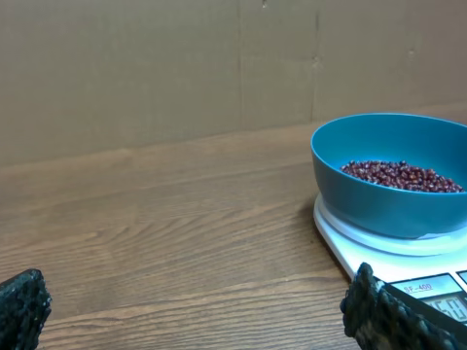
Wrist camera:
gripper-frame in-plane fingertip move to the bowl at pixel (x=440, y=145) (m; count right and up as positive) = [0.259, -0.048]
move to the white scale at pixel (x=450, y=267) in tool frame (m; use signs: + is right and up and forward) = [0.215, -0.119, 0.138]
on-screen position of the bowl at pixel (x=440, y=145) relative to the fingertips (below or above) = above
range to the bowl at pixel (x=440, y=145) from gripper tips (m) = 0.364
